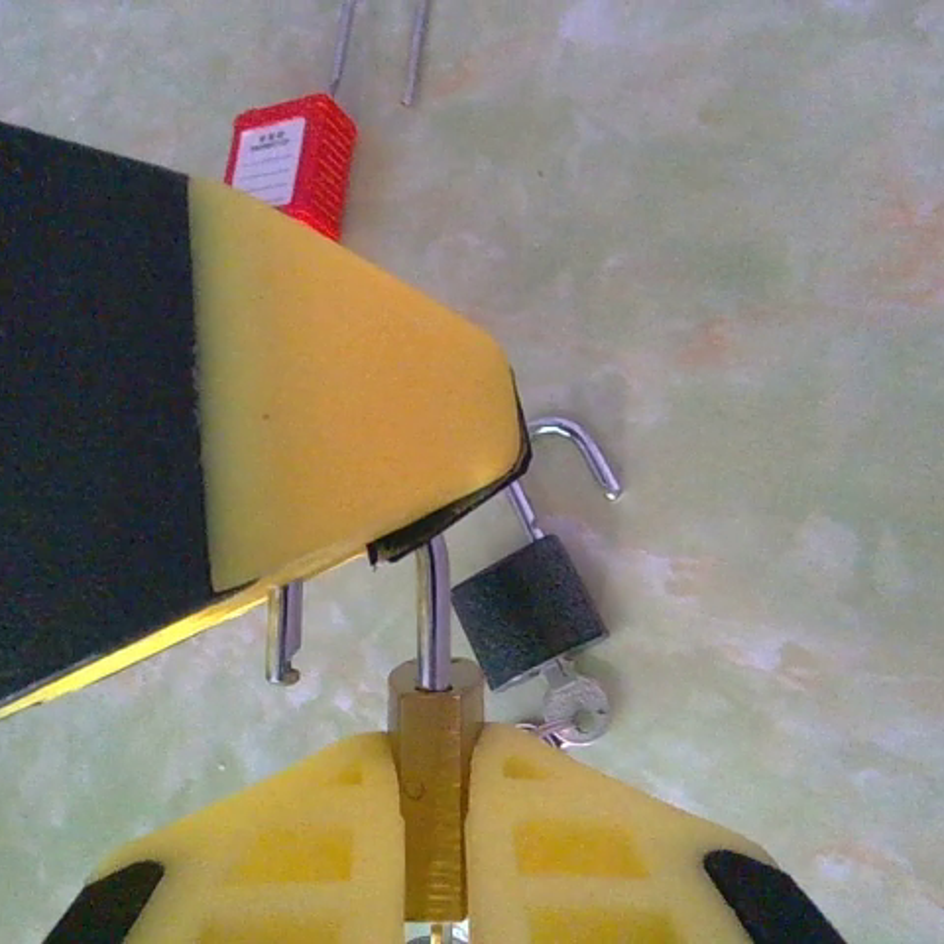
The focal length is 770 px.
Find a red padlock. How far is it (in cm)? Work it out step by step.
Position in the image: (294, 160)
Opposite edges: (231, 151), (349, 170)
Apparent size = sqrt((349 - 231)^2 + (170 - 151)^2) = 120 px
Physical size ≈ 4.1 cm
Depth = focal length * physical size / apparent size = 770 * 4.1 / 120 = 26.3 cm
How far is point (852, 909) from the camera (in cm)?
15.4
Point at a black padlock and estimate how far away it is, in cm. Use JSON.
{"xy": [530, 606], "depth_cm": 18.5}
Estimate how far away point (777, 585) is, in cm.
17.2
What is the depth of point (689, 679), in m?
0.177
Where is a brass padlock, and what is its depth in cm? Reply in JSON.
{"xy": [435, 805], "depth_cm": 7.9}
